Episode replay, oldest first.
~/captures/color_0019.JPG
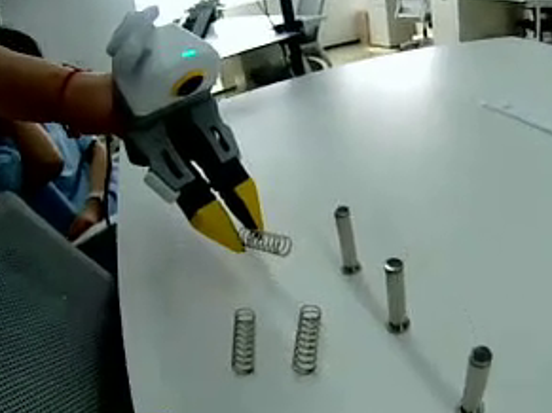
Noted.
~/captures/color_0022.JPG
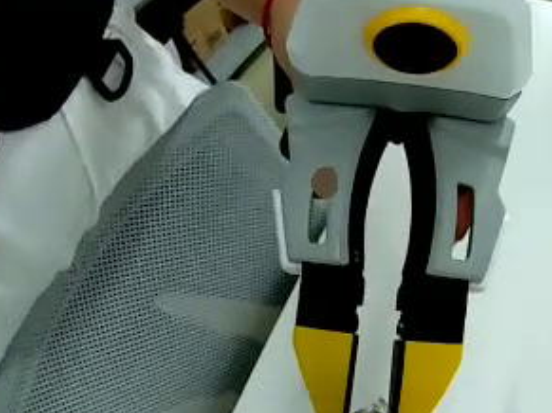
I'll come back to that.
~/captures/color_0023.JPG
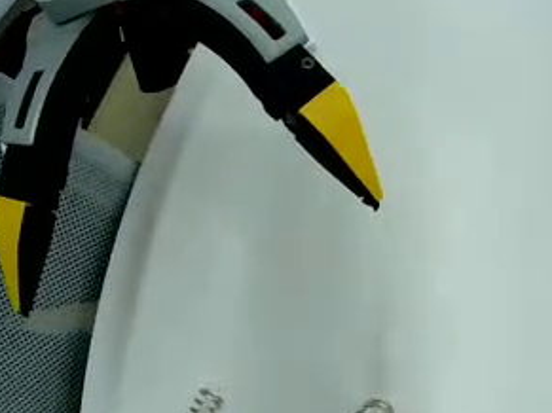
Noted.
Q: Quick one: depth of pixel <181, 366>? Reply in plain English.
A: That's 233 millimeters.
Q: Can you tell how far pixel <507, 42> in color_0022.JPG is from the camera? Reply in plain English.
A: The camera is 84 millimeters from pixel <507, 42> in color_0022.JPG.
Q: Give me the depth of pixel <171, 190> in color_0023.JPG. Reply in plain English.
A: Maybe 294 millimeters.
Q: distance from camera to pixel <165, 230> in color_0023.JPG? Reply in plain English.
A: Roughly 280 millimeters.
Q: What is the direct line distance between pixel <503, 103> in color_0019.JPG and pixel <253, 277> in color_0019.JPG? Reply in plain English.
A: Roughly 506 millimeters.
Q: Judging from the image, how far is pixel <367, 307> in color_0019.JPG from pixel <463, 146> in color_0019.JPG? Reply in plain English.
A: Just about 289 millimeters.
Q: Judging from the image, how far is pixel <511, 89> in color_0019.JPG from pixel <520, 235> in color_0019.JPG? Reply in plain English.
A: Somewhere around 450 millimeters.
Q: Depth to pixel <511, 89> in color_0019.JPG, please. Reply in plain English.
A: The camera is 622 millimeters from pixel <511, 89> in color_0019.JPG.
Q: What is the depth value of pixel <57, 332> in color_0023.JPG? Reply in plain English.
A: Close to 267 millimeters.
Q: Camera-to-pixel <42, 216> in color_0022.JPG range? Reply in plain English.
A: That's 184 millimeters.
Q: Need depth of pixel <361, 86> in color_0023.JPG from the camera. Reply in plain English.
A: Its depth is about 293 millimeters.
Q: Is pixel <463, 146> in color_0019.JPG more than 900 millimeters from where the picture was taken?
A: nope
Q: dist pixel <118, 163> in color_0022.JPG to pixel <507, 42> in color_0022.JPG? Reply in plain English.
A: Approximately 218 millimeters.
